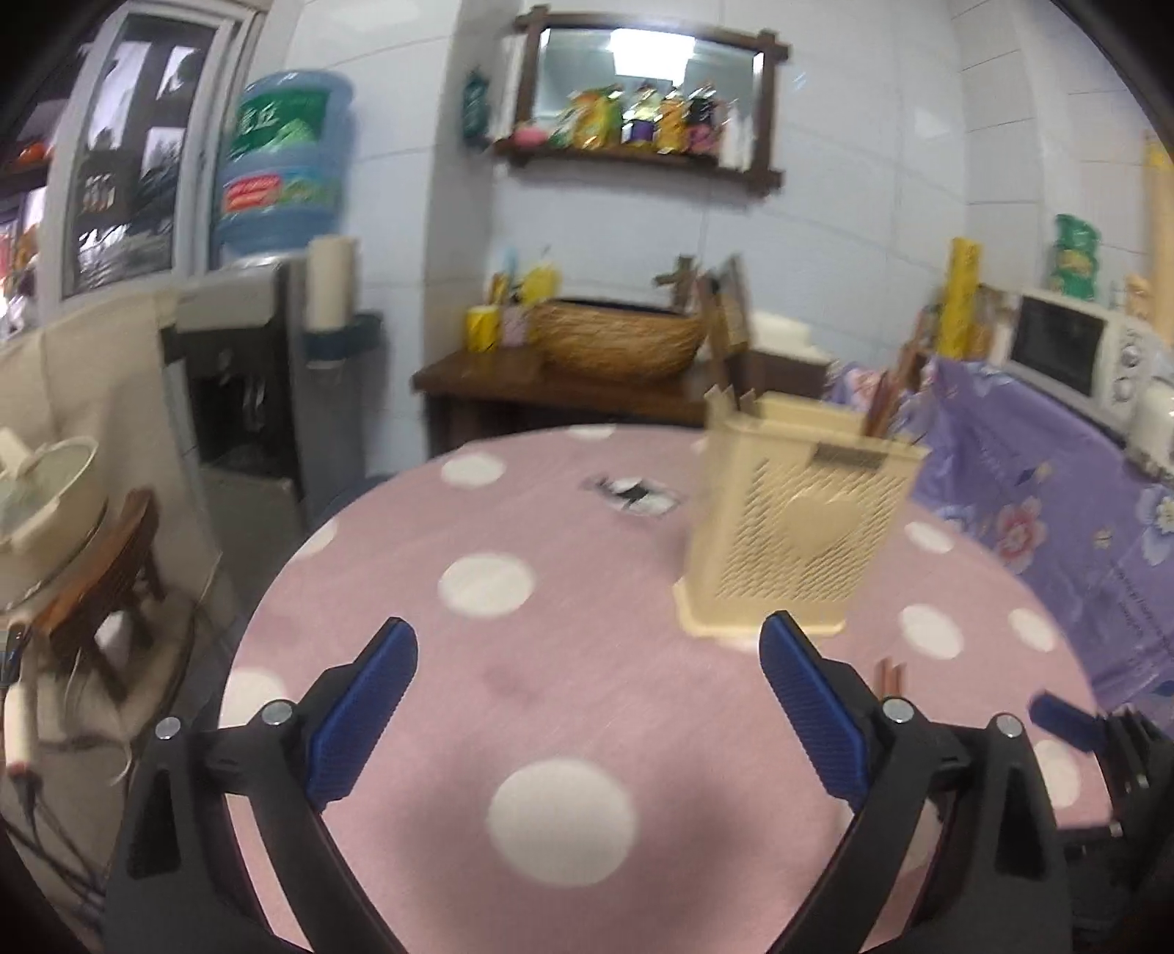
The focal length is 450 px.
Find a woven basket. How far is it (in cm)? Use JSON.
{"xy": [601, 339], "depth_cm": 80.8}
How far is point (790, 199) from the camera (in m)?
0.964
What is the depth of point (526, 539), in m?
0.381
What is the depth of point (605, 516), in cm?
42.6
